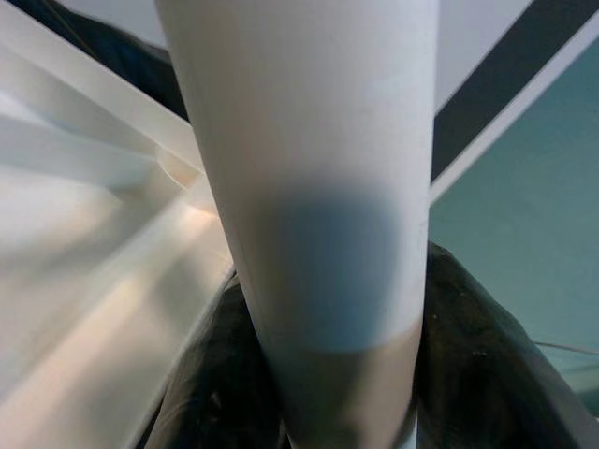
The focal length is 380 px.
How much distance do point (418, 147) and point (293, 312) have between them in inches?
1.21

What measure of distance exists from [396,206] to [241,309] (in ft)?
0.104

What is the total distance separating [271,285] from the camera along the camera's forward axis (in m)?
0.057

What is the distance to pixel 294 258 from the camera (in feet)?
0.179

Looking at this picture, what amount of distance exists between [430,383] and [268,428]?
0.028 meters

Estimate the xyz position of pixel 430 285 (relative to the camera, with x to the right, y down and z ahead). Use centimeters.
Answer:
(2.2, 1.1, 6.5)

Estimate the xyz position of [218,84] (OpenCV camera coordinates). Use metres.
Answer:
(-0.012, -0.019, 0.054)

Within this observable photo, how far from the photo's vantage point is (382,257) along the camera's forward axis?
5.4 centimetres

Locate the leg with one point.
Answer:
(323,235)

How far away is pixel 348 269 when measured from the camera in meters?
0.054

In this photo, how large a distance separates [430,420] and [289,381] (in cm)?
2.4

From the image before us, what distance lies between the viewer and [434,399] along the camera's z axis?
0.202ft

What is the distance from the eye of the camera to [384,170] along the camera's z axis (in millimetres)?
54

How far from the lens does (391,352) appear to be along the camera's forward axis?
6.1 cm

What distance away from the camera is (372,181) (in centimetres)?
5.3
